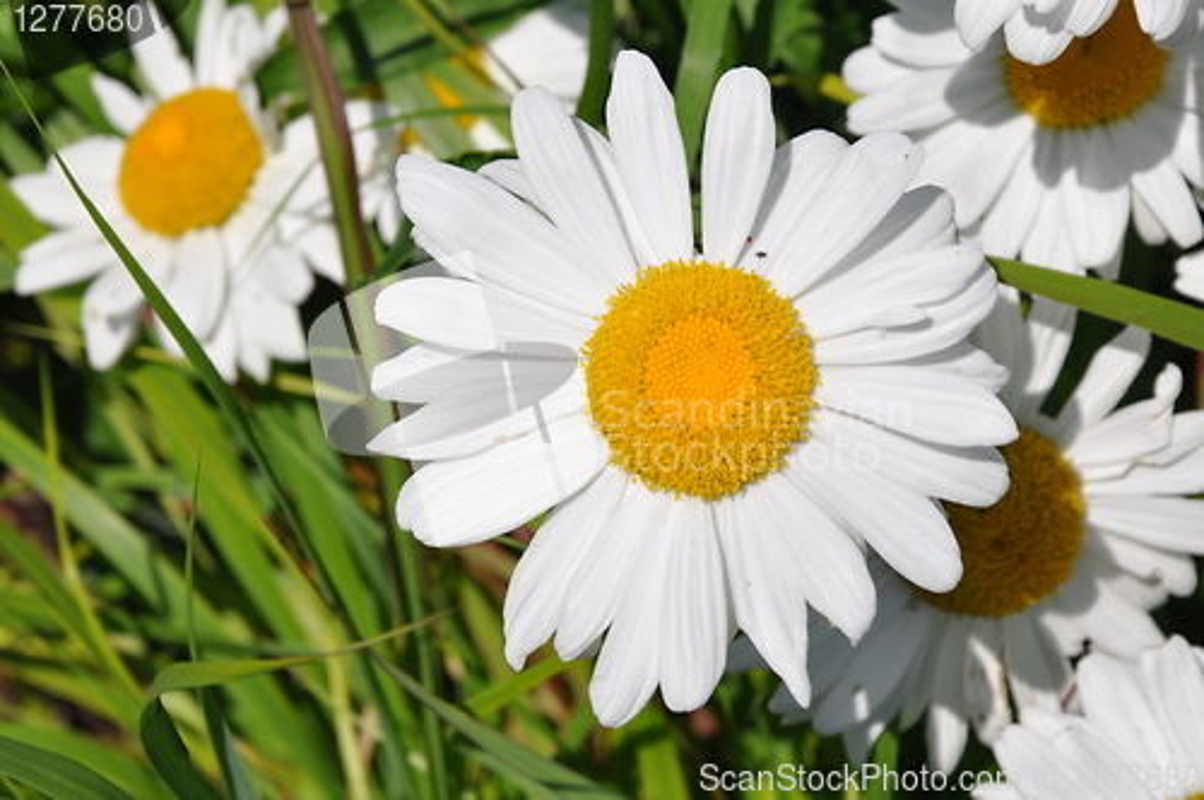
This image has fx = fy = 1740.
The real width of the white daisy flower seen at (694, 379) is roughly 0.05 metres.
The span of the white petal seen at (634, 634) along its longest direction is 0.02 metres.
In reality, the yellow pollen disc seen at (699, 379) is 0.02 metres wide.
